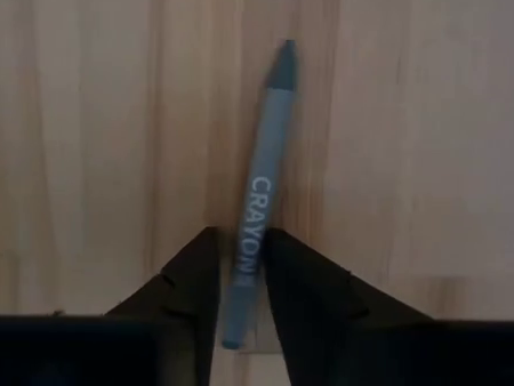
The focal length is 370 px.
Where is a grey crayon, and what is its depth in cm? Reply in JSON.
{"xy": [260, 181], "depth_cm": 9.4}
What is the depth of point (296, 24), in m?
0.091
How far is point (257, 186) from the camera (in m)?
0.094
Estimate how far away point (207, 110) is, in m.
0.094
